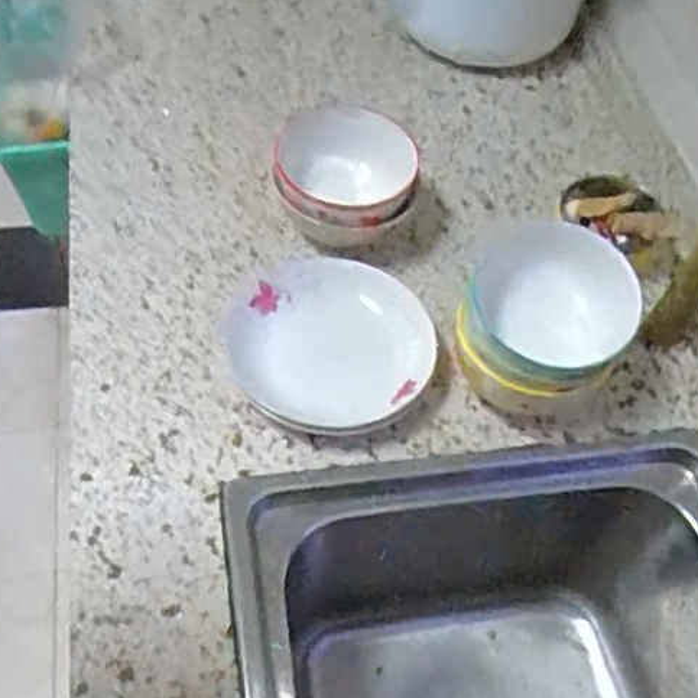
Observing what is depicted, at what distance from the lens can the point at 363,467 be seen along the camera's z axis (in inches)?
24.60

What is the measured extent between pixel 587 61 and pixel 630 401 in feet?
1.422

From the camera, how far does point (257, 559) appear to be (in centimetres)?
58.0

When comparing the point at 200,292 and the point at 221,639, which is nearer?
the point at 221,639

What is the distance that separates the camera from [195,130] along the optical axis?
33.90 inches

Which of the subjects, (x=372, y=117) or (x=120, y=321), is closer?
(x=120, y=321)

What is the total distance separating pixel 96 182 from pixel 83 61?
7.27 inches

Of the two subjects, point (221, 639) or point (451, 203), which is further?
point (451, 203)

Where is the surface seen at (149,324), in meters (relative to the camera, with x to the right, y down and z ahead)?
(-0.171, -0.020, 0.697)

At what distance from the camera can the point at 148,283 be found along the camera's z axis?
72.8cm

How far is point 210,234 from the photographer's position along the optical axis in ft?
2.535

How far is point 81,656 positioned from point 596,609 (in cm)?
47.2

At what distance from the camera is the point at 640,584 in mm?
709

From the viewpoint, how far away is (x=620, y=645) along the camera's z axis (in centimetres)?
74.5

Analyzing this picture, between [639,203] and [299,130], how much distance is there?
33.8cm

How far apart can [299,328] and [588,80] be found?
0.494 meters

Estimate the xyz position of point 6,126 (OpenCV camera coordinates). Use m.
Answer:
(-0.377, -0.242, 0.914)

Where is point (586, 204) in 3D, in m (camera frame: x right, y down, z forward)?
(0.216, -0.130, 0.772)

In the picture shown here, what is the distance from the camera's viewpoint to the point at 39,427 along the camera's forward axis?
5.023ft

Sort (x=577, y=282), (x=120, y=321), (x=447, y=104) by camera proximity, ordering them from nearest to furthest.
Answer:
(x=577, y=282), (x=120, y=321), (x=447, y=104)

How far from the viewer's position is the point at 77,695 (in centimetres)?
49.9

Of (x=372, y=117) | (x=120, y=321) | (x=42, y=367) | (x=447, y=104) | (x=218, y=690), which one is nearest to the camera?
(x=218, y=690)

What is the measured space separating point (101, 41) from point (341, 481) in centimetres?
60.2
